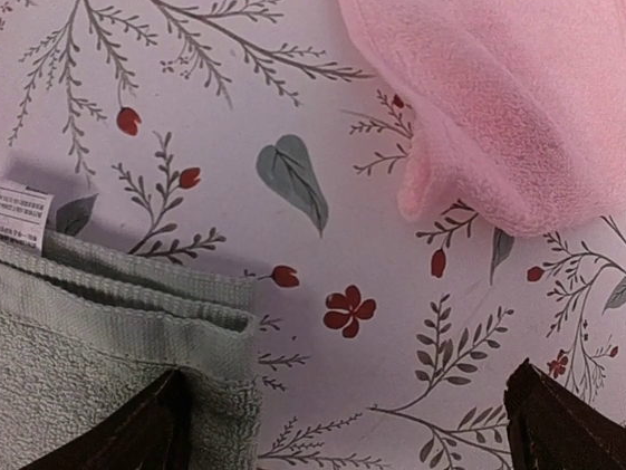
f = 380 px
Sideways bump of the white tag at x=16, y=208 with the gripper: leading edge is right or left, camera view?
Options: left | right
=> left
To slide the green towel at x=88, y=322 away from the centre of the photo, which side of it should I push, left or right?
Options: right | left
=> right
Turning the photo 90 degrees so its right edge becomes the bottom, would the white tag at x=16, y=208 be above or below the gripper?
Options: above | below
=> above
